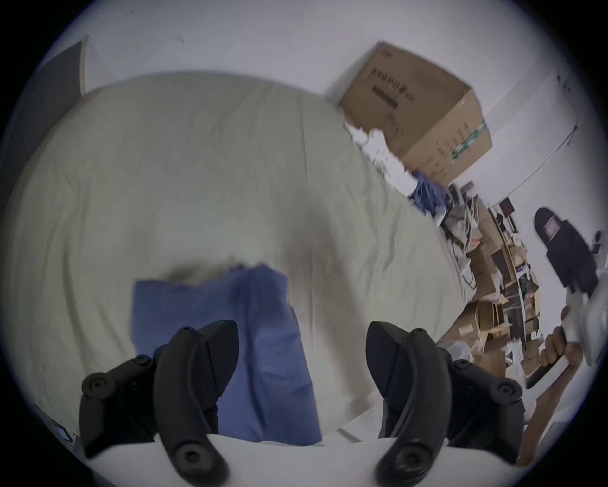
What's the z-distance of the surface at (422, 217) from the camera, in centimetres? Use a full sentence.
The photo places the surface at (422, 217) at a depth of 57.6 cm.
What's the z-distance of the surface at (459, 277) from the camera, in centimetres? Use a full sentence.
The photo places the surface at (459, 277) at a depth of 53.3 cm.
What's the z-distance of the surface at (292, 145) from the camera, in centimetres? Use a full sentence.
The photo places the surface at (292, 145) at a depth of 39.9 cm.
What's the z-distance of the surface at (396, 288) from the camera, in centimetres? Use a full sentence.
The photo places the surface at (396, 288) at a depth of 34.0 cm.
